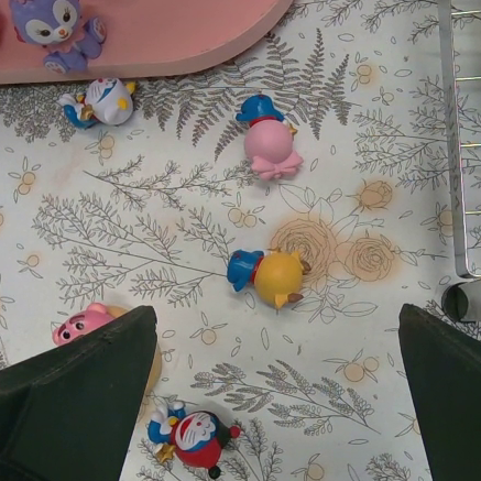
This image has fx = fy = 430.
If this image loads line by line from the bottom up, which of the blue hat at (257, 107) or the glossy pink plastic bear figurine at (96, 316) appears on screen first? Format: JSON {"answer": "the glossy pink plastic bear figurine"}
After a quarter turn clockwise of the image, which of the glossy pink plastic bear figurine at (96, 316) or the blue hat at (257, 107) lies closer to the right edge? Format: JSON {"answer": "the blue hat"}
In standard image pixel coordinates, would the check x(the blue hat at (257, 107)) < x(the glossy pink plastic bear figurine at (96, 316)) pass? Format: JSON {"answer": "no"}
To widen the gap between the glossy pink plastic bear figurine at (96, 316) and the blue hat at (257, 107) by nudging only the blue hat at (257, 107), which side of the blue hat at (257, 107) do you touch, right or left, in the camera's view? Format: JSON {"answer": "left"}
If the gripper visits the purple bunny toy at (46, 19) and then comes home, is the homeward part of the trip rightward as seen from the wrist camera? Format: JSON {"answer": "yes"}
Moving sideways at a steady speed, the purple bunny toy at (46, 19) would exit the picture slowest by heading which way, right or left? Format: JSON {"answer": "right"}
